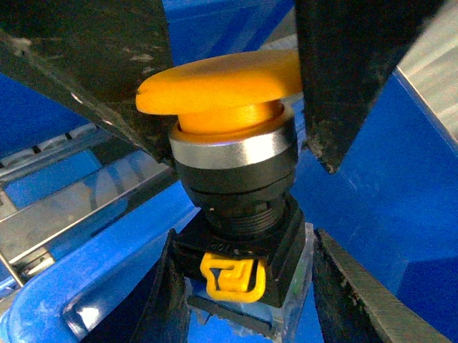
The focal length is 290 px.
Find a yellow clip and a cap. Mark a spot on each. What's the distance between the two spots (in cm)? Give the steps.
Yellow clip: at (232, 274), depth ~ 7.0 cm
Cap: at (222, 81), depth ~ 5.5 cm
Offset across the image ~ 4.2 cm
Depth offset = 7.0 - 5.5 = 1.5 cm
Distance = sqrt(offset across the image**2 + depth offset**2) = sqrt(4.2**2 + 1.5**2) = 4.5 cm
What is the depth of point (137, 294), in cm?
6.9
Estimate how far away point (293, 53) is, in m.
0.060
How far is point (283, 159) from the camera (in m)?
0.067
